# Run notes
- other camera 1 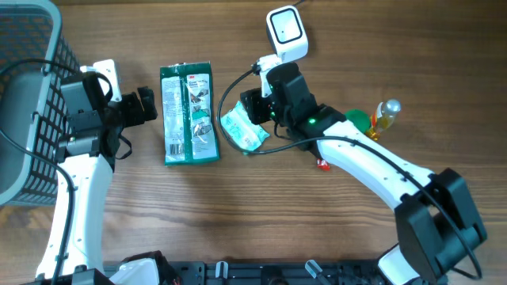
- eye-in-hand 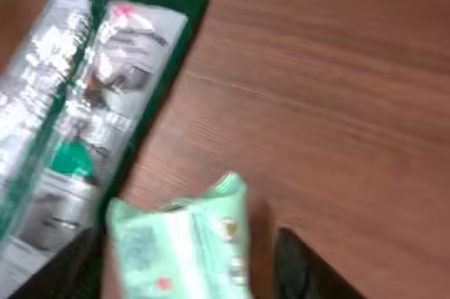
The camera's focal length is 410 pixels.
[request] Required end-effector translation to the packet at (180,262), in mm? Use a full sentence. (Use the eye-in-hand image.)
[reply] The fingertips will meet the packet at (180,262) after a gripper-frame move of 4 millimetres to the left, 85 millimetres down and 76 millimetres forward.
